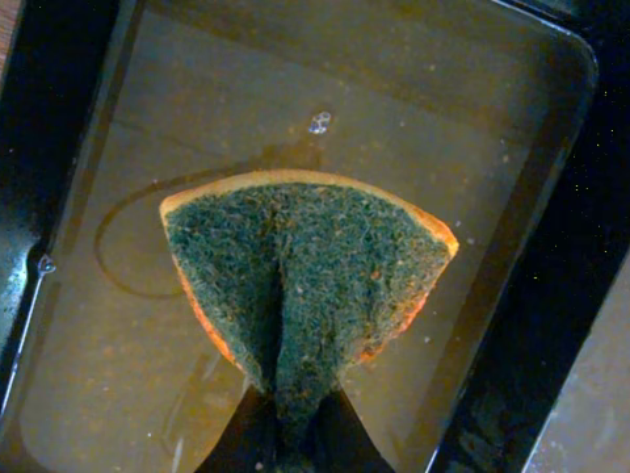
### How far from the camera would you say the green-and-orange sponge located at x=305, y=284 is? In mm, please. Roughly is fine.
79mm

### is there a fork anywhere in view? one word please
no

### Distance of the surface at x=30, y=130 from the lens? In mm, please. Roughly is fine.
127mm

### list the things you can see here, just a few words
sponge, dark tray, black gripper fingers

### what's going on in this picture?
a black gripper is pinching a green and orange sponge over a dark-rimmed tray with a dirty-looking brownish bottom.

